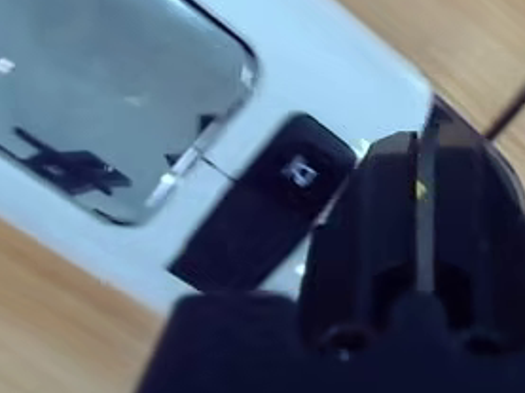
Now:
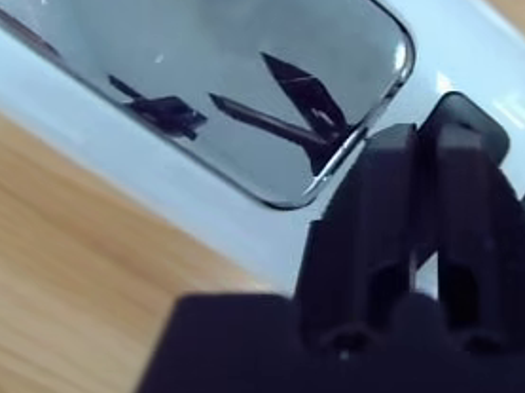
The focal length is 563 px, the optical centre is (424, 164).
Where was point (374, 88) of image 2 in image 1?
[225, 109]
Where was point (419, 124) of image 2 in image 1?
[270, 144]
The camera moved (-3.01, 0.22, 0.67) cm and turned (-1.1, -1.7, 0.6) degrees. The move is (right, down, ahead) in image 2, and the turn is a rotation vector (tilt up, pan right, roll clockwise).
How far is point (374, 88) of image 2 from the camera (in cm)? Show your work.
In image 1: (225, 109)
Lens distortion: small
With the camera's turn undone = (225, 109) rotated by (1.1, 1.7, -0.6) degrees = (243, 101)
Disparity in x = 243 − 374 = -131 px
Pixels from centre = 243 − 424 = -181 px
Depth = (focal length × move right − pixels from centre × move ahead) ÷ disparity = (563 × (-3.01) − (-181) × 0.67) ÷ (-131) = (-1694.63 − (-121.27)) ÷ (-131) = -1573.36 ÷ (-131) = 12.0 cm
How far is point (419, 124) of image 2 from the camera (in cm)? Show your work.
In image 1: (270, 144)
Lens distortion: small
With the camera's turn undone = (270, 144) rotated by (1.1, 1.7, -0.6) degrees = (287, 135)
Disparity in x = 287 − 419 = -132 px
Pixels from centre = 287 − 424 = -137 px
Depth = (focal length × move right − pixels from centre × move ahead) ÷ disparity = (563 × (-3.01) − (-137) × 0.67) ÷ (-132) = (-1694.63 − (-91.79)) ÷ (-132) = -1602.84 ÷ (-132) = 12.1 cm
